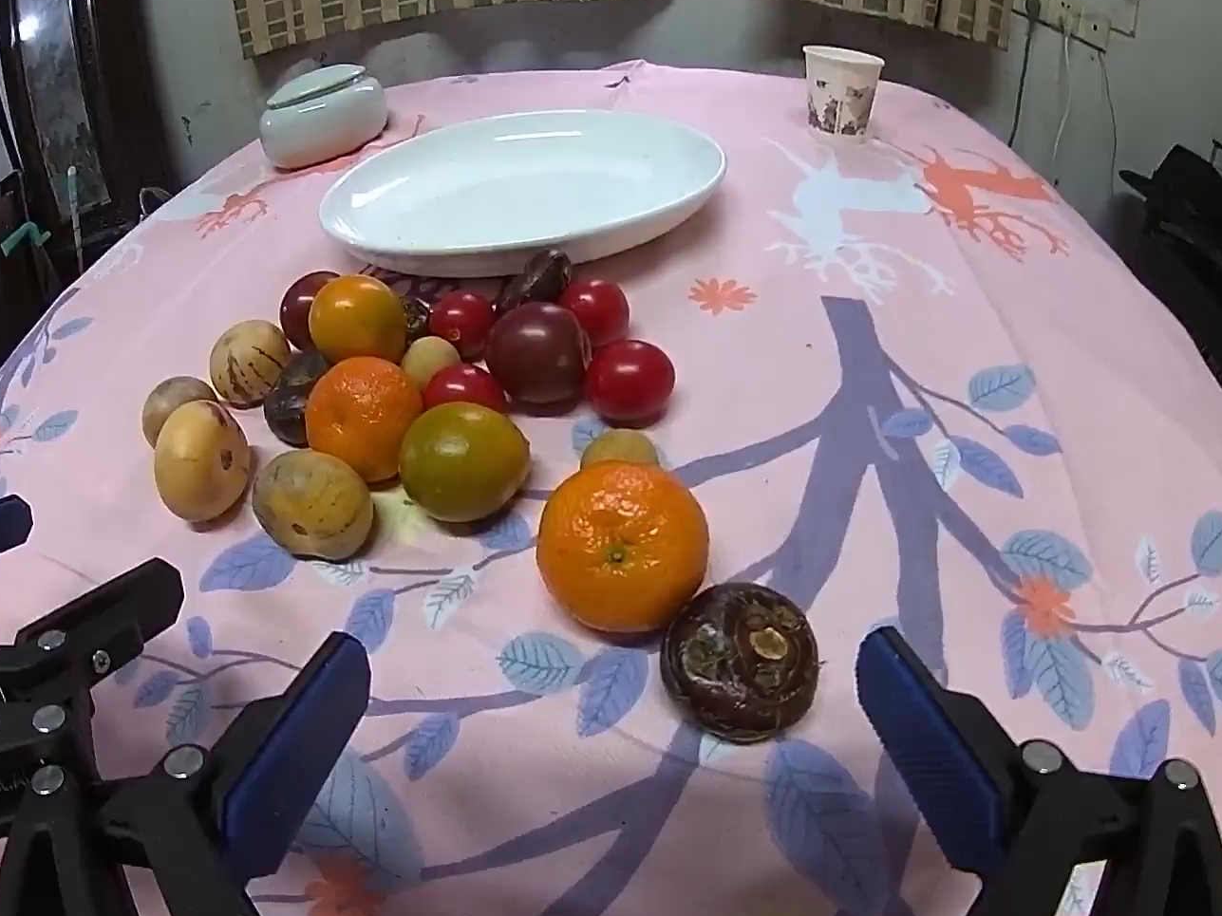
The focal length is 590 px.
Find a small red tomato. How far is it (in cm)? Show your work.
Pixel: (631, 378)
Edge pixels: (585, 382), (673, 382)
Span in the image = 673 - 585 = 88 px
Real span ≈ 3.2 cm
Distance from the camera = focal length × real span / span in the image = 590 × 3.2 / 88 = 21.5 cm
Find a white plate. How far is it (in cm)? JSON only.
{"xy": [473, 197], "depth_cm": 35.7}
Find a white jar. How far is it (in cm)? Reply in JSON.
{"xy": [326, 112], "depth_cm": 43.6}
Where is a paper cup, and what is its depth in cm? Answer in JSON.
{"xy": [842, 78], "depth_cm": 38.2}
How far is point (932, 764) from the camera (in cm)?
7.5
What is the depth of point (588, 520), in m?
0.14
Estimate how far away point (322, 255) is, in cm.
32.9
